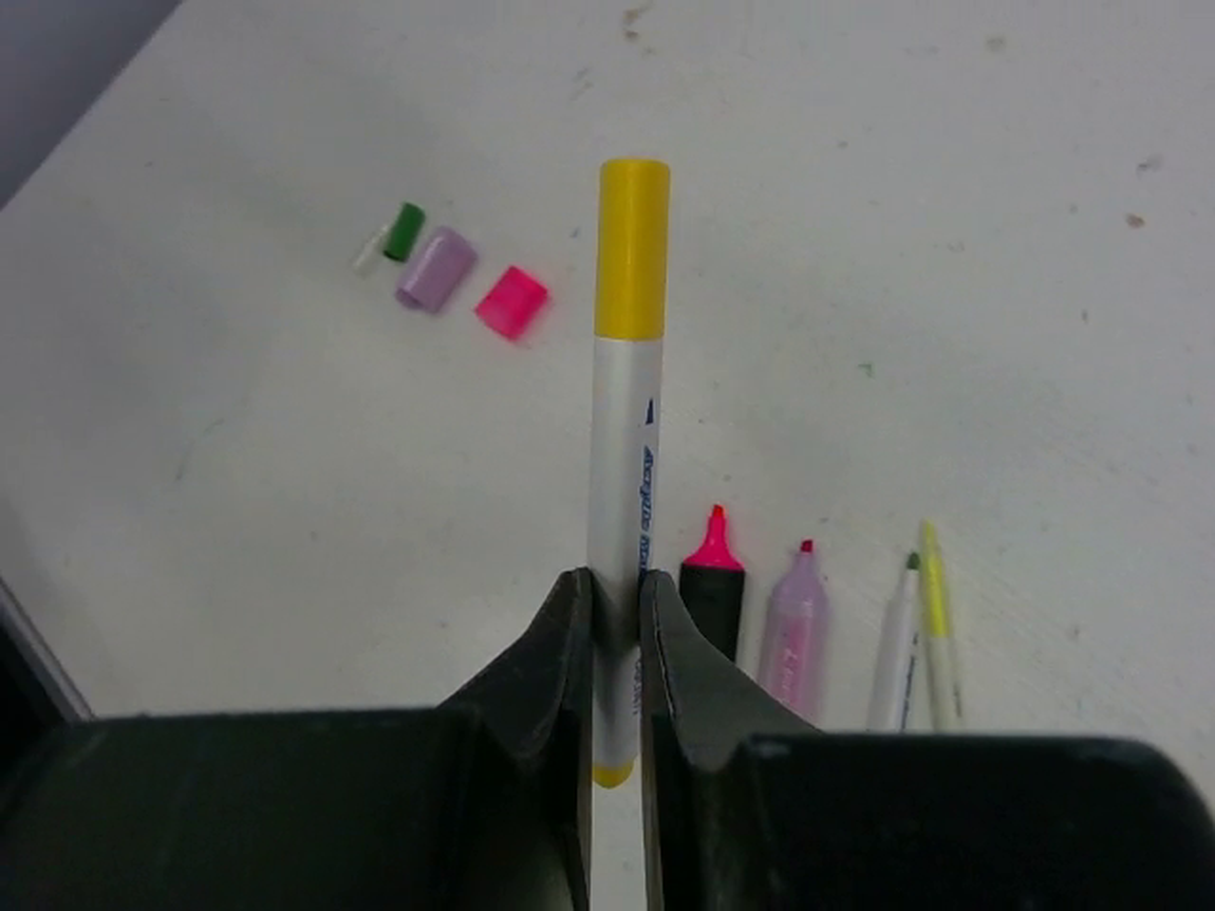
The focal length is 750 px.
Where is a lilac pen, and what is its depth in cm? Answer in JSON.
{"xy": [790, 663], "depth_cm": 29.0}
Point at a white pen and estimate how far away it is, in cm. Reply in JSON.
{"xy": [900, 627], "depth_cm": 29.2}
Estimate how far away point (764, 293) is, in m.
0.344
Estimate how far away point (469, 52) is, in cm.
42.3
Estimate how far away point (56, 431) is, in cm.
43.4
